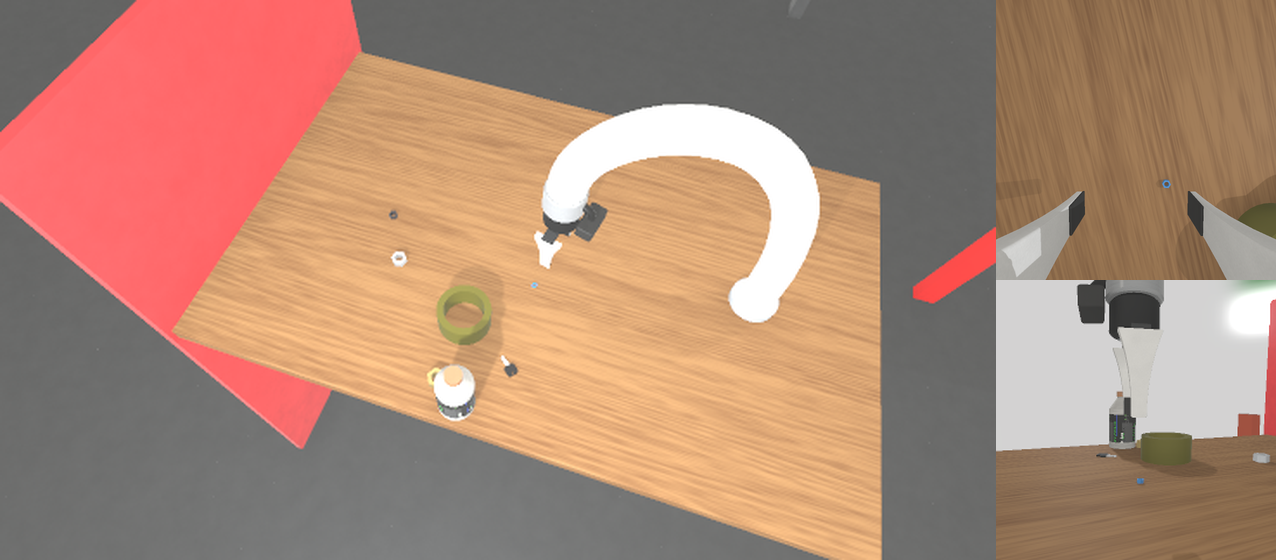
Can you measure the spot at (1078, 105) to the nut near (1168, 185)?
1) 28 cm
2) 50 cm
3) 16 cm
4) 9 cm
3)
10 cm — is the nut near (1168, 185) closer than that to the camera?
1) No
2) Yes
1)
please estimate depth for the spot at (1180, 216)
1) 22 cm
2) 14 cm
1)
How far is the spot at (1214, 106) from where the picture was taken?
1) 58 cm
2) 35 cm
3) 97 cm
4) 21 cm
4)
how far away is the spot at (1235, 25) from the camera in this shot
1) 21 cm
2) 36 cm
1)
